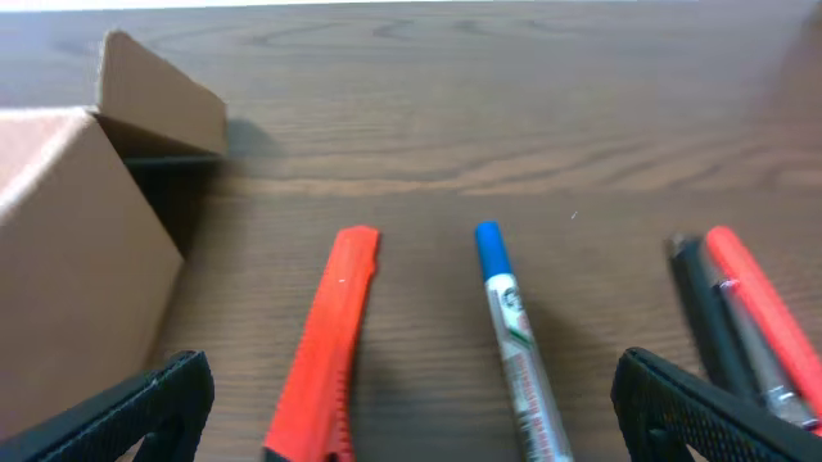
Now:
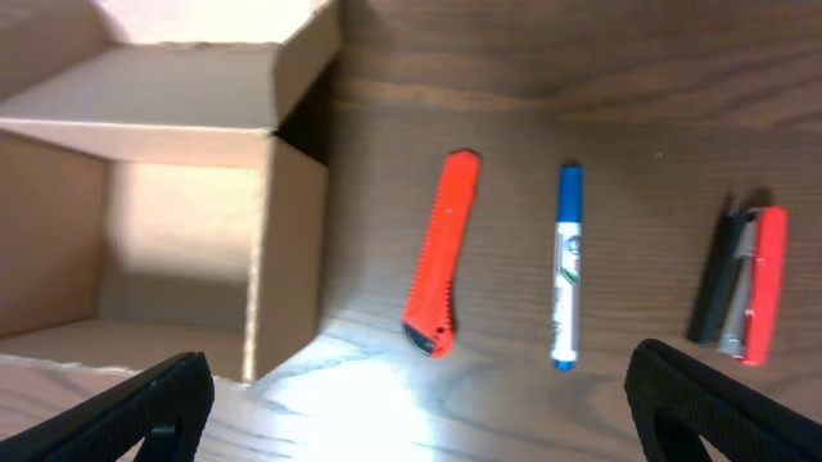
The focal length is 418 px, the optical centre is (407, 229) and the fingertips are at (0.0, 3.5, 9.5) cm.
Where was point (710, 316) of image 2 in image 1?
[733, 374]
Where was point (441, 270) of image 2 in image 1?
[331, 355]
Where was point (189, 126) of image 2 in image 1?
out of view
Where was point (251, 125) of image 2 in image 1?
[60, 106]
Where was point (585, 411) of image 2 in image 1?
out of view
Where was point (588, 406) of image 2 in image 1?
out of view
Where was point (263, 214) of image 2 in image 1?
[27, 187]
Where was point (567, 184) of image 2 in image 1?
[484, 237]
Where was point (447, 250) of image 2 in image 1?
[340, 327]
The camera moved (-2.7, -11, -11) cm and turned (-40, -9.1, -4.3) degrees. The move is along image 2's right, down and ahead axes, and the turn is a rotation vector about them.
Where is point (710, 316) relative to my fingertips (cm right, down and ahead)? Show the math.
Same point in image 1: (733, 374)
Lens distortion: small
Corrected for the turn = (733, 374) rotated by (40, 9.1, 4.3) degrees = (848, 100)
Parallax in y = 100 − 316 = -216 px
Pixels from centre = 100 − 229 = -129 px
Depth = (focal length × move down − pixels from centre × move ahead) / parallax = (418 × (-11) − (-129) × (-11)) / (-216) = (-4598 − 1419) / (-216) = -6017 / (-216) = 27.9 cm
Right of the camera ≈ 20.5 cm
Down from the camera ≈ 5.9 cm
From the fingertips = (right, down, depth) − fingertips = (20.5, 5.9, 27.9) − (0.0, 3.5, 9.5) = (20.5, 2.4, 18.4) cm
Between the fingers? no
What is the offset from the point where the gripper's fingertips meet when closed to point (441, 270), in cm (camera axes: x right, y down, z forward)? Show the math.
Same point in image 1: (331, 355)
Lens distortion: small
Corrected for the turn = (331, 355) rotated by (40, 9.1, 4.3) degrees = (401, 46)
Parallax in y = 46 − 270 = -224 px
Pixels from centre = 46 − 229 = -183 px
Depth = (focal length × move down − pixels from centre × move ahead) / parallax = (418 × (-11) − (-183) × (-11)) / (-224) = (-4598 − 2013) / (-224) = -6611 / (-224) = 29.5 cm
Right of the camera = (x − centre x) × depth / focal length = (441 − 407) × 29.5 / 418 = 2.4 cm
Down from the camera = (y − centre y) × depth / focal length = (270 − 229) × 29.5 / 418 = 2.9 cm
From the fingertips = (right, down, depth) − fingertips = (2.4, 2.9, 29.5) − (0.0, 3.5, 9.5) = (2.4, -0.6, 20.0) cm
Between the fingers? no
